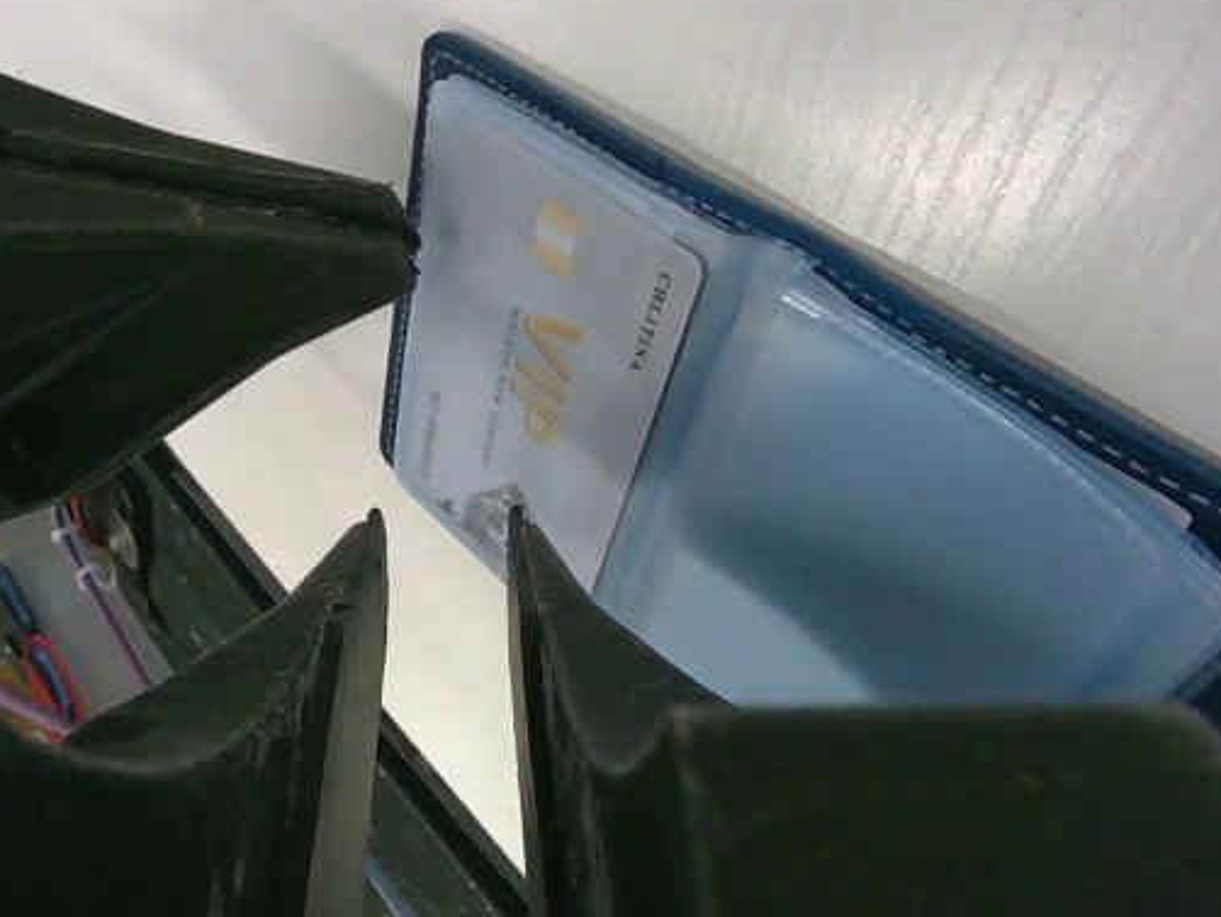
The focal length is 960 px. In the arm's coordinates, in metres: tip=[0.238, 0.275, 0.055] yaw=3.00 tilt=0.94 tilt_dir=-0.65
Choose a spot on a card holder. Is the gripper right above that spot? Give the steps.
Card holder: at (881, 509)
Spot straight below the gripper: (596, 473)
Error right in the picture ≈ 0.052 m
Error up in the picture ≈ 0.018 m, ignoring height (the point only appears below the landing spot because of the viewpoint)
Picture right, in the arm's axes = (cos(yaw), sin(yaw)) = (cos(3.00), sin(3.00)) = (-0.990, 0.141)
Picture up, in the arm's axes = (-sin(yaw), cos(yaw)) = (-0.141, -0.990)
Move = error right * picture right + error up * picture up = 0.052 * (-0.990, 0.141) + 0.018 * (-0.141, -0.990) = (-0.054, -0.010) m
Target = tip + move = (0.238, 0.275) + (-0.054, -0.010) = (0.184, 0.265) m
Length of the move = sqrt((-0.054)^2 + (-0.010)^2) = 0.055 m
Lined up (within 0.02 m)? 0.055 >= 0.02, so no
